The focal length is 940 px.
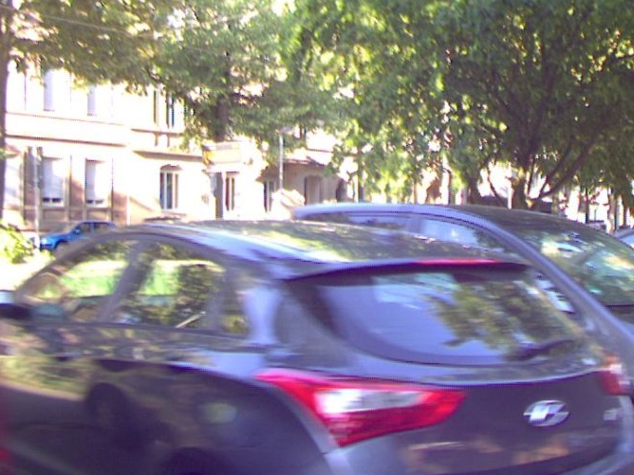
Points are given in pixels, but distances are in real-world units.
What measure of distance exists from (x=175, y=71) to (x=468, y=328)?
97.3ft

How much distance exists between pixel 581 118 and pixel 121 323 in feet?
53.1

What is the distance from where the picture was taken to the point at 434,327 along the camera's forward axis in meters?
3.71

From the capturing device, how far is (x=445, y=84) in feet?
50.4

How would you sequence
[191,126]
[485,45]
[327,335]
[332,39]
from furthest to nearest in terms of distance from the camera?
[191,126] > [332,39] > [485,45] > [327,335]

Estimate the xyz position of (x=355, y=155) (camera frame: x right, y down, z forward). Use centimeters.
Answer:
(70, -147, 1743)

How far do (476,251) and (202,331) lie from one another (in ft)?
3.38

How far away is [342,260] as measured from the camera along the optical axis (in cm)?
320

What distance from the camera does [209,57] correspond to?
3297 centimetres

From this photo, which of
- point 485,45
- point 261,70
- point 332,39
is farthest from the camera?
point 261,70

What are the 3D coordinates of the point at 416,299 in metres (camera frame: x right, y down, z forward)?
(0.36, 0.21, 3.40)

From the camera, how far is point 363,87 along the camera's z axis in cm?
1691

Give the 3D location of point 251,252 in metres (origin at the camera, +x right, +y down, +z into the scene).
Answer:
(-0.24, 0.05, 3.40)

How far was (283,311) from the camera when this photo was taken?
3219 millimetres

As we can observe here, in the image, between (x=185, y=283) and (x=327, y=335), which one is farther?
(x=327, y=335)

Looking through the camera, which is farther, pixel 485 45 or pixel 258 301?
pixel 485 45

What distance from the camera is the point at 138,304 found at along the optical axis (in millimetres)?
4757

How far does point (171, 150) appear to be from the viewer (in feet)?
147

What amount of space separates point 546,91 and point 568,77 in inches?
54.8

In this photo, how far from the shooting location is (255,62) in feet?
105

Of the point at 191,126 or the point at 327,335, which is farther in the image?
the point at 191,126

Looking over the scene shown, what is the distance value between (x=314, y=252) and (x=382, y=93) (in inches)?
515

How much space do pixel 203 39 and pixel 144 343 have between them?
30370 millimetres
